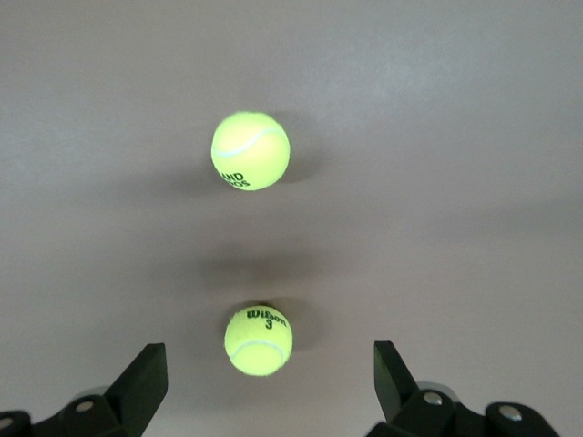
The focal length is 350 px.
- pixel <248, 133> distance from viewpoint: 27 centimeters.
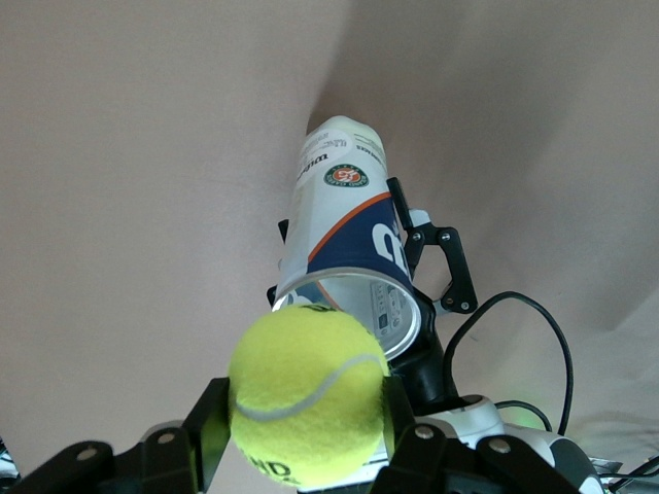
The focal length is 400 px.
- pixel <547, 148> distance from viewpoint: 37 centimeters.
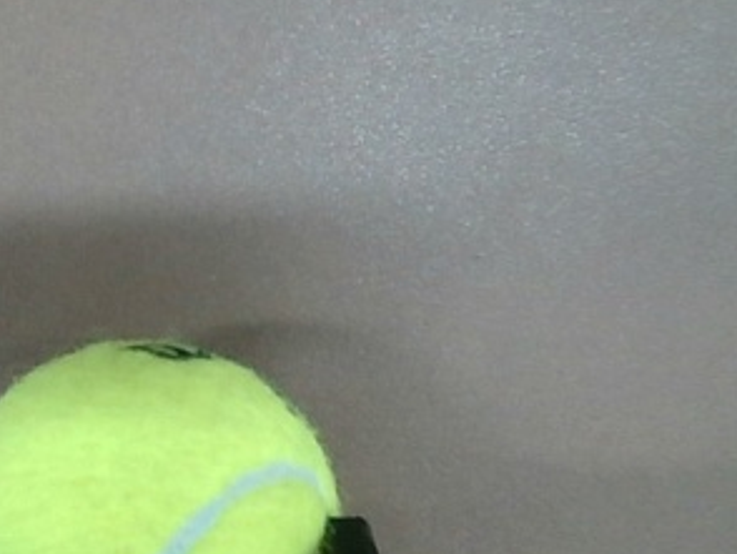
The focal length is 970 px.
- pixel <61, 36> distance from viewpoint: 18 centimeters.
